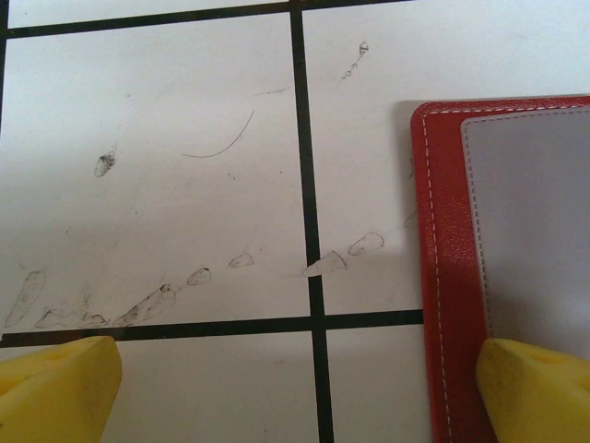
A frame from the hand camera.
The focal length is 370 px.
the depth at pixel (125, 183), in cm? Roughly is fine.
11 cm
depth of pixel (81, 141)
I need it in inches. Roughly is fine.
4 in
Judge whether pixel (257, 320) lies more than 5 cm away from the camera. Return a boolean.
True
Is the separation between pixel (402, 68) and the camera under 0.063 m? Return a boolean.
False
